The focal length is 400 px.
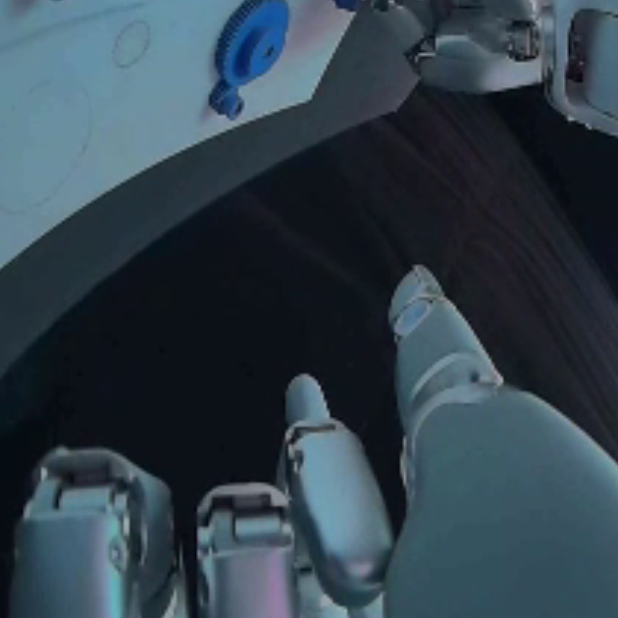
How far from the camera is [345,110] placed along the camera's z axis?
22.61 inches

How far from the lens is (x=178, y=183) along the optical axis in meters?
0.355

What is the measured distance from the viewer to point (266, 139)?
44.5 centimetres

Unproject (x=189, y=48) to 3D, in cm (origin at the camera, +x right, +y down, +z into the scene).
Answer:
(-8.0, -13.4, 24.3)

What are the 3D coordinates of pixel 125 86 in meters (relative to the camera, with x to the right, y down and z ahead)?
(-0.108, -0.105, 0.219)

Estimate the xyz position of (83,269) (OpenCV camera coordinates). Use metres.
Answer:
(-0.177, -0.033, 0.300)

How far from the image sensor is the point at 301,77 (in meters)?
0.392

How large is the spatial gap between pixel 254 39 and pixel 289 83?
4.91 inches

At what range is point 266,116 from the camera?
1.328 ft

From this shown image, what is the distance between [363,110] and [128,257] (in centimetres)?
43.2

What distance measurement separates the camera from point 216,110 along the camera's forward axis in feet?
0.985

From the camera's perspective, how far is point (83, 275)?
0.304 m

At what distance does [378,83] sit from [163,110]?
16.47 inches

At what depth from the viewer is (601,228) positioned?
2275mm

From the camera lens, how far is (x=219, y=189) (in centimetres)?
42.8
